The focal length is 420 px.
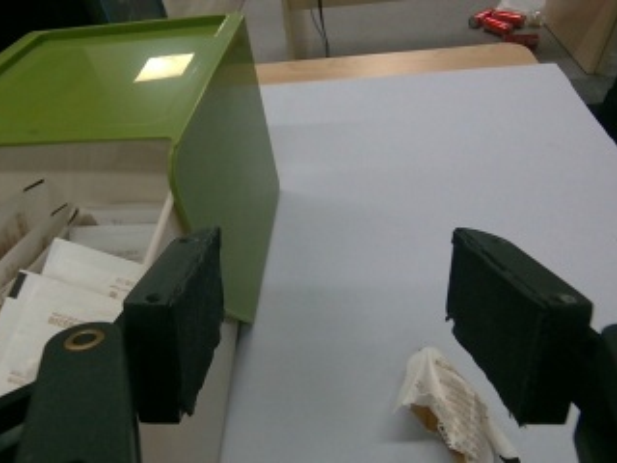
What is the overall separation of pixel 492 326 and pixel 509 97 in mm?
349

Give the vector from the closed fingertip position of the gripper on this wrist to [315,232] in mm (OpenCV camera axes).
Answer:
(-3, -6, 174)

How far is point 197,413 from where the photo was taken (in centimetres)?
17.3

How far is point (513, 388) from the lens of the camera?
0.076 m

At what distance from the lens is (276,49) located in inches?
79.54

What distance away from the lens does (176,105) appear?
0.165m

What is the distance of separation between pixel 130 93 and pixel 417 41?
2006 mm

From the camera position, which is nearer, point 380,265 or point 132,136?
point 132,136

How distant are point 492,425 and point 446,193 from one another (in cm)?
16.5

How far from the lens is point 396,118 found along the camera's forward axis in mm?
368

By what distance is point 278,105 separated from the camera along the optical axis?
16.06 inches

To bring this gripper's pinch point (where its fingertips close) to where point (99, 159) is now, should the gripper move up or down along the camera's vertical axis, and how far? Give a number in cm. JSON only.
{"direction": "up", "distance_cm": 3.8}

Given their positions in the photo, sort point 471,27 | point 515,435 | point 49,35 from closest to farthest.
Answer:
point 515,435 → point 49,35 → point 471,27

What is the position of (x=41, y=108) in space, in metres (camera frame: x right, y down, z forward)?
(-0.117, -0.054, 0.181)

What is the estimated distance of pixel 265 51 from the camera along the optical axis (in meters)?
2.013

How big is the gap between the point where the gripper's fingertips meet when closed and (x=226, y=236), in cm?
9.3

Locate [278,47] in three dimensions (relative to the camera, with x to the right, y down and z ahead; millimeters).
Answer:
(-146, -894, 2027)

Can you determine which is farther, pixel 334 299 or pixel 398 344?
pixel 334 299

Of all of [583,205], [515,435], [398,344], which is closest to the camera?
[515,435]

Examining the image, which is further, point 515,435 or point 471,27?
point 471,27

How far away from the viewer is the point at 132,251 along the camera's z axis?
191 millimetres

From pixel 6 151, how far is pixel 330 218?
188 mm

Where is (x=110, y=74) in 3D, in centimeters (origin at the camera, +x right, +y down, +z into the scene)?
(-9.5, -7.6, 20.0)

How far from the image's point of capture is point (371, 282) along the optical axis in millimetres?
252

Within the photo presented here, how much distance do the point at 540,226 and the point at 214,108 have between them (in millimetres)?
213

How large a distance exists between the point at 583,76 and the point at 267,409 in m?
1.868

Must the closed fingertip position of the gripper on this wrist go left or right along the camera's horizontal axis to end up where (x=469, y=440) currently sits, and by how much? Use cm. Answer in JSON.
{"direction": "right", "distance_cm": 5.8}
